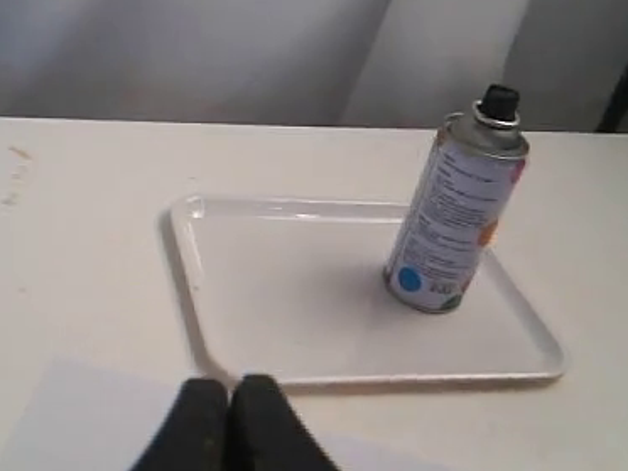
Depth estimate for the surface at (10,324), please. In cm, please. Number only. 49.5
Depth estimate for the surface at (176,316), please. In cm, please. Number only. 54.2
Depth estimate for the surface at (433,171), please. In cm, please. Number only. 57.1
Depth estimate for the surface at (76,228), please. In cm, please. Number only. 58.6
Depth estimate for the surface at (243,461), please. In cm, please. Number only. 9.4
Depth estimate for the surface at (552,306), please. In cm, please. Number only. 66.2
